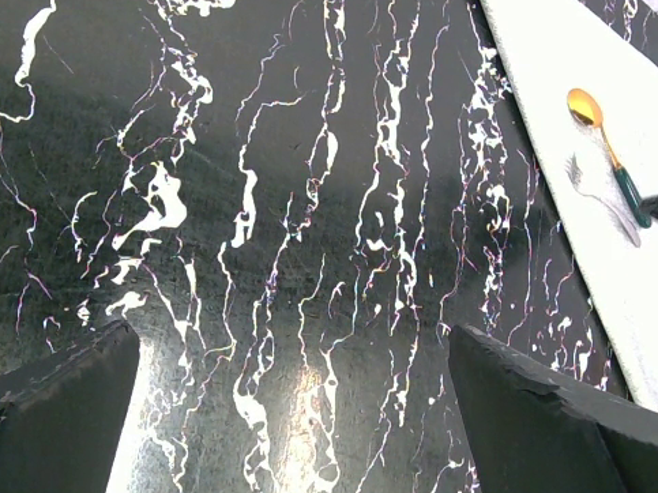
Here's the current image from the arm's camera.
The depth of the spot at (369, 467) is 38.1 cm.
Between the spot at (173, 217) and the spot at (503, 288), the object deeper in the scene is the spot at (503, 288).
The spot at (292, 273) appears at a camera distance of 36.0 cm.
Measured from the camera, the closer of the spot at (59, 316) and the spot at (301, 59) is the spot at (59, 316).
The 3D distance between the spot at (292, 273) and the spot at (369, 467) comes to 15.4 cm.
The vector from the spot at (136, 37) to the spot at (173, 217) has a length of 10.9 cm.
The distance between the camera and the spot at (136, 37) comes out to 31.4 cm.
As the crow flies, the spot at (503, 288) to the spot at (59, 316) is 36.2 cm.
